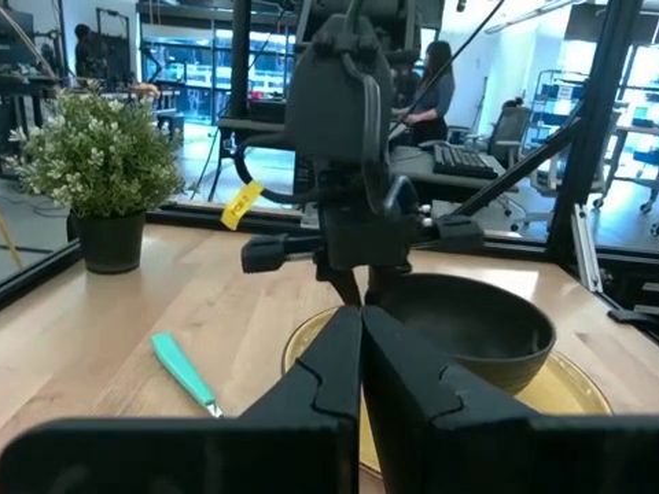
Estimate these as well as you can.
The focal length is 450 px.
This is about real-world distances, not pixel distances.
(1) The spot at [577, 170] to the spot at [448, 346], how far?
Solution: 48 cm.
(2) Tell me which of the spot at [516, 391] and the spot at [448, 346] sits nearer to the lens.
Solution: The spot at [516, 391].
(3) How far from the spot at [611, 349] is the spot at [545, 118]?
Solution: 405 cm.
(4) Depth ordering question: the spot at [545, 118] in front of the spot at [611, 349] relative to the camera?
Solution: No.
